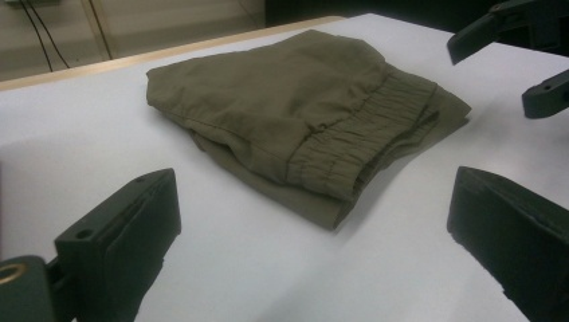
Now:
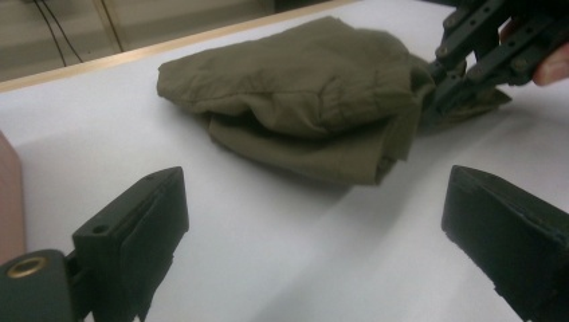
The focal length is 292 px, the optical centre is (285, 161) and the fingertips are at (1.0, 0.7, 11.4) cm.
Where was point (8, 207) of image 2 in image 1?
out of view
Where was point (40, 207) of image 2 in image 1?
[20, 208]
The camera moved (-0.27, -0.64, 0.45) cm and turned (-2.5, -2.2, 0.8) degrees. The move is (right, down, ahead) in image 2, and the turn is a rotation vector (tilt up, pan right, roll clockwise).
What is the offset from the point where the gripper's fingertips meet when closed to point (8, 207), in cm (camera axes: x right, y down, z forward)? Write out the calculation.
In image 1: out of view, so can't triangulate
Estimated depth ≈ 16.7 cm
Right of the camera = (x - centre x) × depth / focal length = (8 - 285) × 16.7 / 292 = -15.8 cm
Down from the camera = (y - centre y) × depth / focal length = (207 - 161) × 16.7 / 292 = 2.6 cm
From the fingertips = (right, down, depth) - fingertips = (-15.8, 2.6, 16.7) - (1.0, 0.7, 11.4) = (-16.8, 1.9, 5.3) cm
Would the fingertips close on that exact spot? no
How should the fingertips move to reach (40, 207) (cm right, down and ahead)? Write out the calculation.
In image 1: (20, 208)
Lens distortion: small
Without the rotation = (20, 208) rotated by (2.5, 2.2, -0.8) degrees = (42, 197)
Parallax in y = 197 - 207 = -10 px
Pixels from centre = 197 - 161 = 36 px
Depth = (focal length × move down - pixels from centre × move ahead) / parallax = (292 × (-0.64) - 36 × 0.45) / (-10) = (-186.88 - 16.2) / (-10) = -203.08 / (-10) = 20.3 cm
Right of the camera ≈ -17.2 cm
Down from the camera ≈ 3.2 cm
From the fingertips = (right, down, depth) - fingertips = (-17.2, 3.2, 20.3) - (1.0, 0.7, 11.4) = (-18.2, 2.5, 8.9) cm
Would the fingertips close on that exact spot? no
